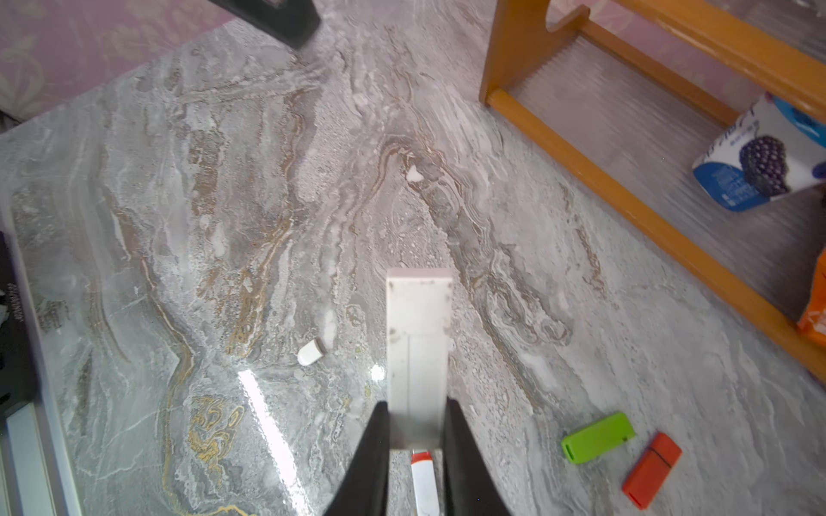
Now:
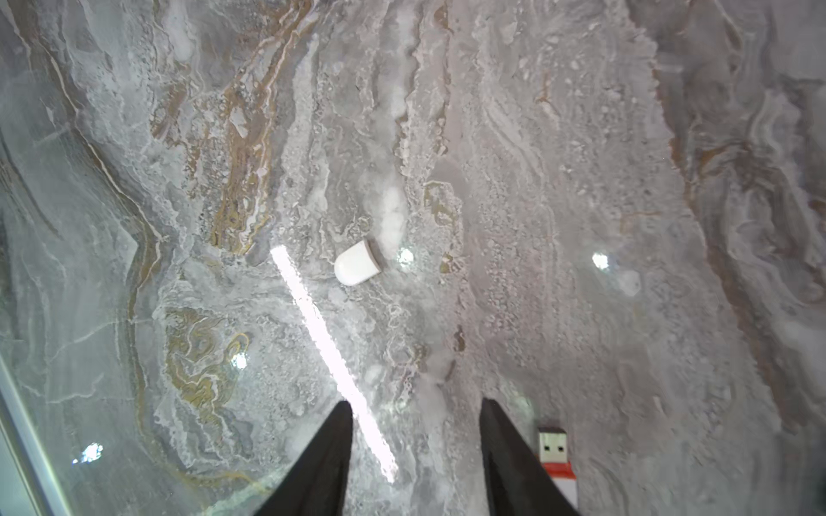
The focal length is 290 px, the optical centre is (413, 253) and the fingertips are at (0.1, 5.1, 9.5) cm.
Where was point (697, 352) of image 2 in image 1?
[487, 376]
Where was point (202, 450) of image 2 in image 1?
[206, 494]
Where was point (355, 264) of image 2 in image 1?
[308, 353]
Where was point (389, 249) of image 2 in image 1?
[328, 343]
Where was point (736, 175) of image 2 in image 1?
[489, 287]
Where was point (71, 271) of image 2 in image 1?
[132, 382]
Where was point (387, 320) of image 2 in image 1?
[327, 384]
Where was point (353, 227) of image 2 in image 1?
[308, 333]
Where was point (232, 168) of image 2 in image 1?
[242, 309]
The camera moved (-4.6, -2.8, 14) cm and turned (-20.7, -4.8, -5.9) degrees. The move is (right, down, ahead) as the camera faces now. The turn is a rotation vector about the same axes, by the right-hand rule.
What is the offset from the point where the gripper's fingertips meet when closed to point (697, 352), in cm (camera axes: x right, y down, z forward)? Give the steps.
Match in image 1: (487, 376)
Lens distortion: small
With the camera's turn undone = (487, 376) rotated by (20.7, 4.8, 5.9) degrees = (499, 274)
Disparity in x = 499 − 697 = -198 px
Pixels from centre = 499 − 413 = 86 px
Depth = (focal length × move right − pixels from centre × move ahead) / disparity = (290 × (-4.6) − 86 × 14) / (-198) = (-1334 − 1204) / (-198) = -2538 / (-198) = 12.8 cm
Right of the camera ≈ 12.6 cm
Down from the camera ≈ 4.1 cm
Offset = (right, down, depth) − fingertips = (12.6, 4.1, 12.8) − (0.1, 5.1, 9.5) = (12.5, -1.0, 3.3) cm
Between the fingers? no
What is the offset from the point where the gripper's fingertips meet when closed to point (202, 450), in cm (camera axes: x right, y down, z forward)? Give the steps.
Match in image 1: (206, 494)
Lens distortion: small
With the camera's turn undone = (206, 494) rotated by (20.7, 4.8, 5.9) degrees = (259, 331)
Disparity in y = 331 − 450 = -119 px
Pixels from centre = 331 − 253 = 78 px
Depth = (focal length × move down − pixels from centre × move ahead) / disparity = (290 × (-2.8) − 78 × 14) / (-119) = (-812 − 1092) / (-119) = -1904 / (-119) = 16.0 cm
Right of the camera ≈ -11.7 cm
Down from the camera ≈ 10.2 cm
Offset = (right, down, depth) − fingertips = (-11.7, 10.2, 16.0) − (0.1, 5.1, 9.5) = (-11.8, 5.1, 6.5) cm
Between the fingers? no
